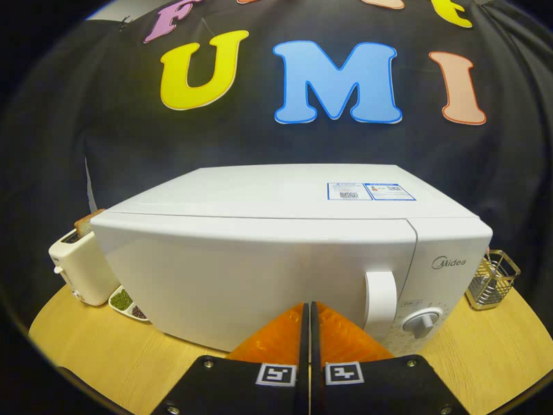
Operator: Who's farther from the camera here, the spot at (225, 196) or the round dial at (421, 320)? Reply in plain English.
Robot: Of the spot at (225, 196) and the round dial at (421, 320), the more remote from the camera is the spot at (225, 196).
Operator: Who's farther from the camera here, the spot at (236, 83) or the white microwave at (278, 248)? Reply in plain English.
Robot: Of the spot at (236, 83) and the white microwave at (278, 248), the more remote from the camera is the spot at (236, 83).
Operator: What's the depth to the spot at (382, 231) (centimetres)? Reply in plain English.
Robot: In this image, the depth of the spot at (382, 231) is roughly 12.9 centimetres.
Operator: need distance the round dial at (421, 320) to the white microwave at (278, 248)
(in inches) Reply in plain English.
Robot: As the crow flies, the round dial at (421, 320) to the white microwave at (278, 248) is 5.8 inches.
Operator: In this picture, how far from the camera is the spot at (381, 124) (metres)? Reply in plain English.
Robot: The spot at (381, 124) is at a depth of 0.507 metres.
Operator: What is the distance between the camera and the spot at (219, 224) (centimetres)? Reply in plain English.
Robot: Looking through the camera, the spot at (219, 224) is about 15.7 centimetres away.
